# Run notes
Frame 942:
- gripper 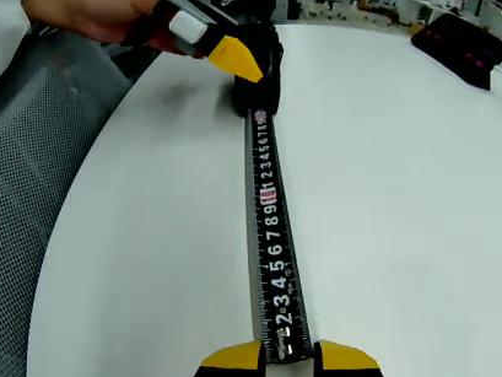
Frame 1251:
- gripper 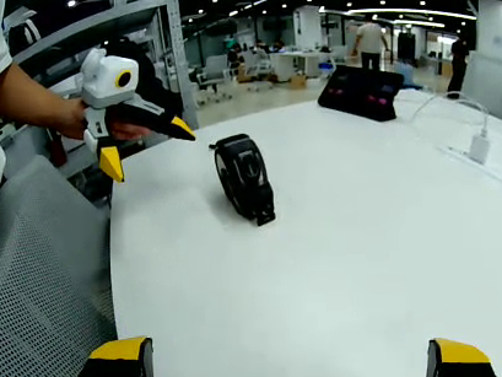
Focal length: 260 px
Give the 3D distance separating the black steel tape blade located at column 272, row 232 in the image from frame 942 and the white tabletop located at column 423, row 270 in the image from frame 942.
10.2 cm
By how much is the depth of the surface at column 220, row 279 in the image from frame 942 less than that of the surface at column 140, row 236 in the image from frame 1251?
16.7 cm
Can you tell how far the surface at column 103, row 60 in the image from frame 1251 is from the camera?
28.0 cm
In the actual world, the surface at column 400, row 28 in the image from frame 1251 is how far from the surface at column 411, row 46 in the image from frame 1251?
55.2 cm
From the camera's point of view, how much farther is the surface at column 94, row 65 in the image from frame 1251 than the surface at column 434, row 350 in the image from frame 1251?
20.1 cm
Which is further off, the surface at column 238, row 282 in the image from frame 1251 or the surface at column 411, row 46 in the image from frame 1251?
the surface at column 411, row 46 in the image from frame 1251
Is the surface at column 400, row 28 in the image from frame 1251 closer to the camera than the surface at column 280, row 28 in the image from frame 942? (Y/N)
N
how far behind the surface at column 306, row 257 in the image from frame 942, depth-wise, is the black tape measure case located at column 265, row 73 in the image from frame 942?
7.6 cm
